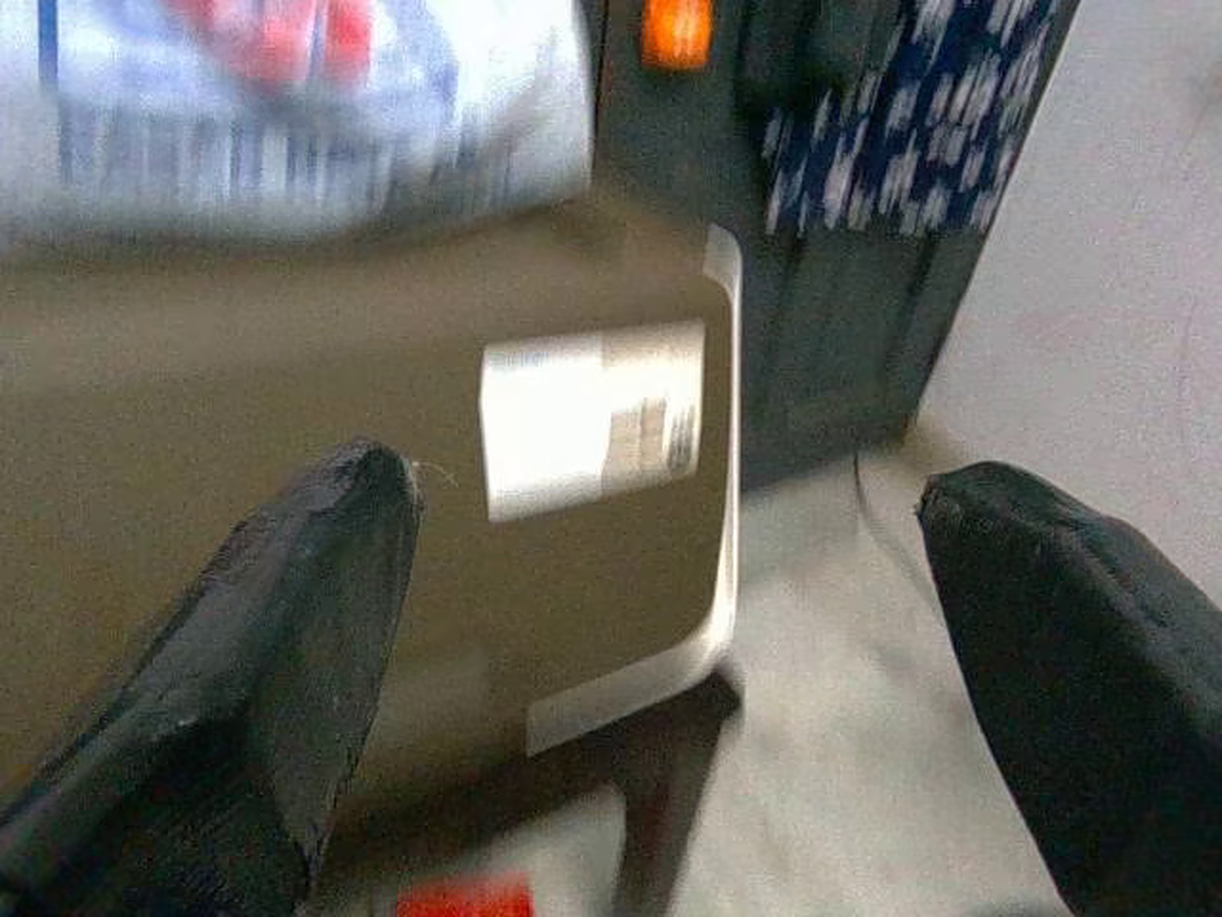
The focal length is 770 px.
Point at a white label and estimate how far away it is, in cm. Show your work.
Pixel: (583, 415)
Endpoints: (586, 335), (604, 495)
Apparent size = sqrt((604 - 586)^2 + (495 - 335)^2) = 161 px
Physical size ≈ 6.7 cm
Depth = focal length * physical size / apparent size = 770 * 6.7 / 161 = 32.0 cm
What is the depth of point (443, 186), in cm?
35.1
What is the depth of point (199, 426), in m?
0.24
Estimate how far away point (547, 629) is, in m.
0.33
